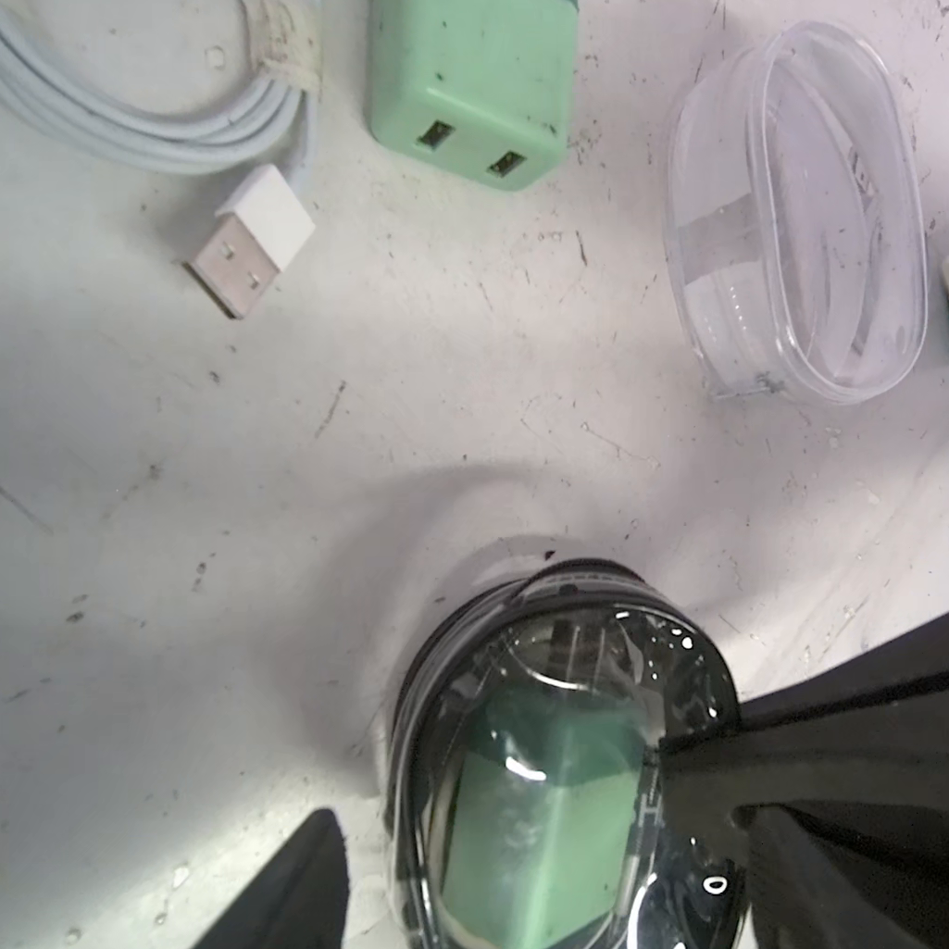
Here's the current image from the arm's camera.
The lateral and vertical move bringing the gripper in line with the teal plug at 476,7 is 16 millimetres to the left and 113 millimetres up.
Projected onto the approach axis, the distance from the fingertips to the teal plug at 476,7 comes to 92 millimetres.
